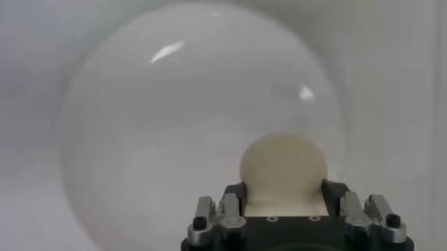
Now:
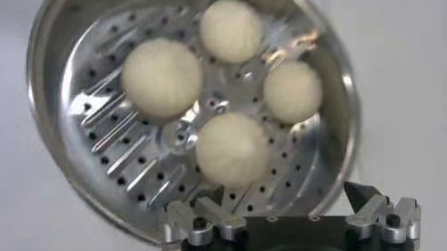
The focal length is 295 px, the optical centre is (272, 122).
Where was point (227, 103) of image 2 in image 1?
out of view
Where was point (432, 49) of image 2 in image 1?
out of view
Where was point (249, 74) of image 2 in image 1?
out of view
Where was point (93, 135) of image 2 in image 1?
out of view
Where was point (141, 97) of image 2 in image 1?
out of view
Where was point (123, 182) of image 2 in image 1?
out of view
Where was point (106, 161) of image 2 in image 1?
out of view
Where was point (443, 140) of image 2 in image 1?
out of view
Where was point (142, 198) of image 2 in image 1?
out of view
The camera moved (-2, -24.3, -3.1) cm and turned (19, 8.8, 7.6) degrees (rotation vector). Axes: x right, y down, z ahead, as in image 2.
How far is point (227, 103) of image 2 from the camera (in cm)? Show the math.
In image 1: out of view, so can't triangulate
Depth ~ 32.9 cm
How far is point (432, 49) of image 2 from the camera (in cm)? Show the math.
In image 1: out of view, so can't triangulate
Depth ~ 47.1 cm
